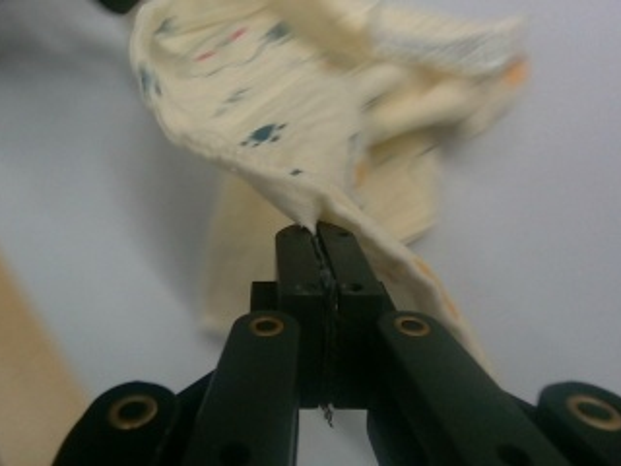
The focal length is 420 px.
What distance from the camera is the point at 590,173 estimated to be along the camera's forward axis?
22.8 cm

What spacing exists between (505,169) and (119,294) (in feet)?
0.679

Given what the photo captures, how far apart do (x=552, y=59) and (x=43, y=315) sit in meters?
0.318

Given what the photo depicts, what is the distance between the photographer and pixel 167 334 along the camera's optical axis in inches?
7.59

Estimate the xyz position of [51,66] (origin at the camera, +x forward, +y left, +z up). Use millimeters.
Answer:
(262, 170, 109)

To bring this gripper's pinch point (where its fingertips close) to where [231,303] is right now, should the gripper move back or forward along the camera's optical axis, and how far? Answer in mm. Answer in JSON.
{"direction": "forward", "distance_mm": 83}

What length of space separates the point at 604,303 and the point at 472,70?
5.00 inches

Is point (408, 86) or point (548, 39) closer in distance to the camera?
point (408, 86)

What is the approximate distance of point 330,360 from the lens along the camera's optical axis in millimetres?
81

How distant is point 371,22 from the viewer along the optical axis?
0.223 metres

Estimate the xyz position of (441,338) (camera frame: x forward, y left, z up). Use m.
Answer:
(0.070, -0.021, -0.017)

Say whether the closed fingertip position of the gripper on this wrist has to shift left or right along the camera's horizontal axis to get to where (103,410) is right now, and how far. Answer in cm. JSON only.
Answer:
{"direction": "left", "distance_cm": 2.6}

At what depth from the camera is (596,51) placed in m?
0.267

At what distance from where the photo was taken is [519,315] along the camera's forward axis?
0.196 meters

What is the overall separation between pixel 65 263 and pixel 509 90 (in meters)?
0.260

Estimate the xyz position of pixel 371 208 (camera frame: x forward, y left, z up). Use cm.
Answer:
(21.3, -3.0, 1.2)

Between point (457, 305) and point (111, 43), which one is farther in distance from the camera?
point (111, 43)

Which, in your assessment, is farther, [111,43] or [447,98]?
[111,43]

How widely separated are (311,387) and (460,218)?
15.9 cm

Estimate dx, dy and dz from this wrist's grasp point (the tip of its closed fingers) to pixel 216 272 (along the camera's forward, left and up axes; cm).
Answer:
(9.0, 4.5, -1.3)

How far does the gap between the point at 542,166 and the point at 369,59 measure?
106 millimetres

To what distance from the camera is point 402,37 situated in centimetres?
22.0

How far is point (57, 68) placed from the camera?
262 millimetres

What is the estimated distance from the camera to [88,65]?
0.264m

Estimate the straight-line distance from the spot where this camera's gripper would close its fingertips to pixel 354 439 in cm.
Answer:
10.3
